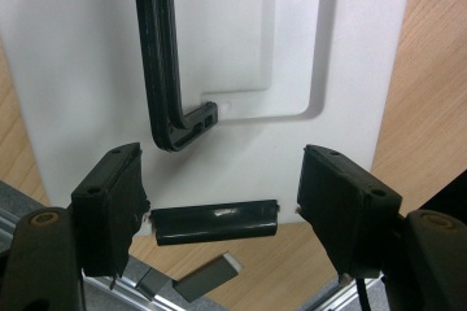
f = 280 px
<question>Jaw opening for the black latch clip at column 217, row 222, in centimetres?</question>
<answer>1.9 centimetres or so.</answer>
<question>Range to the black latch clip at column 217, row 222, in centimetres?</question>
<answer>The black latch clip at column 217, row 222 sits about 14.9 centimetres away.</answer>
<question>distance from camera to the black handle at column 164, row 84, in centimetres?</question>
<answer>8.6 centimetres or so.</answer>
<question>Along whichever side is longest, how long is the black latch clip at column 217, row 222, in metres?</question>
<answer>0.067 metres.</answer>
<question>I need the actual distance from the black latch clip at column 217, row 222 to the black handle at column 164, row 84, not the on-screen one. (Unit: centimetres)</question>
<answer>Straight line: 8.7 centimetres.</answer>
